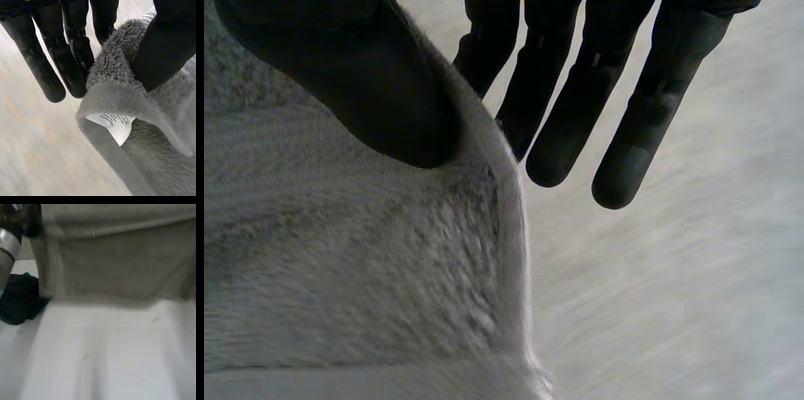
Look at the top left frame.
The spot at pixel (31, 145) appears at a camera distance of 52.0 cm.
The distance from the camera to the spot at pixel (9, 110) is 54.4 cm.
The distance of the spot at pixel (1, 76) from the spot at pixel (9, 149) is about 25.4 cm.
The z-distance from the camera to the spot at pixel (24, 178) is 49.5 cm.
